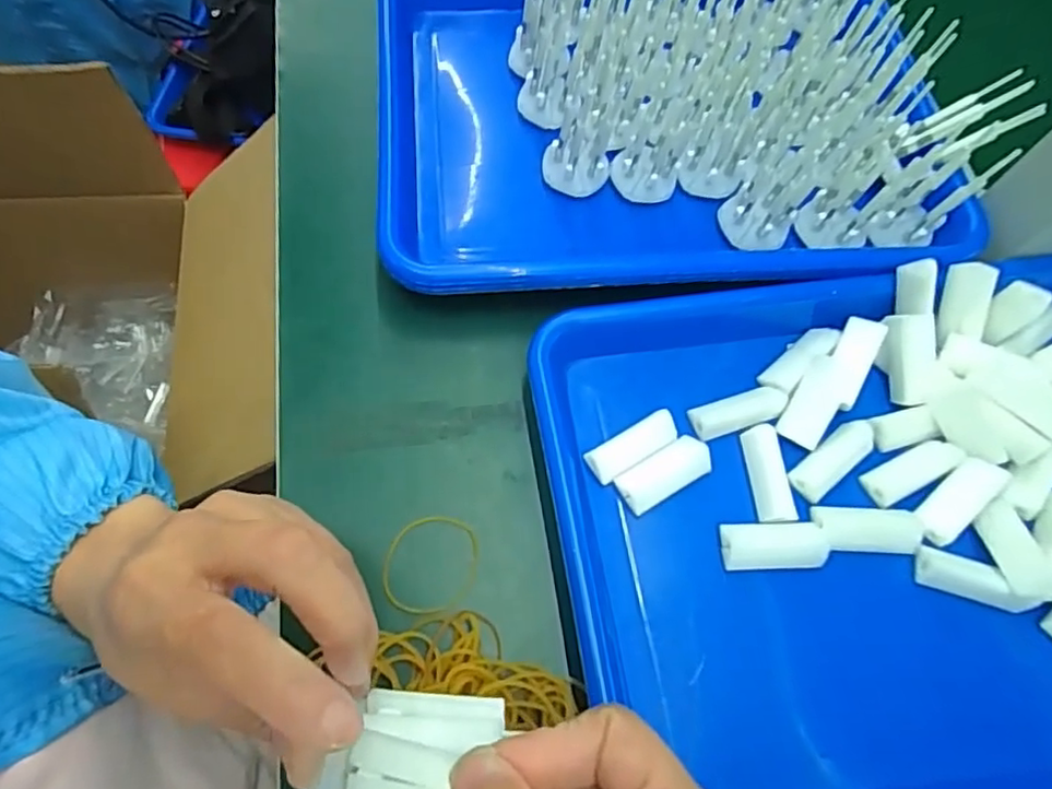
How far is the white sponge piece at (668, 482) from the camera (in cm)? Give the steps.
Opposite edges: (622, 500), (708, 446)
Actual size: about 5.0 cm
Size in pixels = sqrt((708 - 622)^2 + (500 - 446)^2) = 102 px
Focal length: about 670 px
Distance from the camera = focal length * actual size / size in pixels = 670 * 5.0 / 102 = 32.8 cm
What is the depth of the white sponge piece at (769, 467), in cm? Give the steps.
Opposite edges: (756, 425), (779, 523)
Actual size: about 5.0 cm
Size in pixels = sqrt((779 - 756)^2 + (523 - 425)^2) = 101 px
Distance from the camera = focal length * actual size / size in pixels = 670 * 5.0 / 101 = 33.2 cm
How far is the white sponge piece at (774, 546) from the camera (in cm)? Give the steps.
Opposite edges: (719, 548), (829, 545)
Actual size: about 5.2 cm
Size in pixels = sqrt((829 - 719)^2 + (548 - 545)^2) = 110 px
Distance from the camera = focal length * actual size / size in pixels = 670 * 5.2 / 110 = 31.7 cm
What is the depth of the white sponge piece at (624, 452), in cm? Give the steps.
Opposite edges: (590, 471), (674, 421)
Actual size: about 4.9 cm
Size in pixels = sqrt((674 - 590)^2 + (471 - 421)^2) = 98 px
Distance from the camera = focal length * actual size / size in pixels = 670 * 4.9 / 98 = 33.5 cm
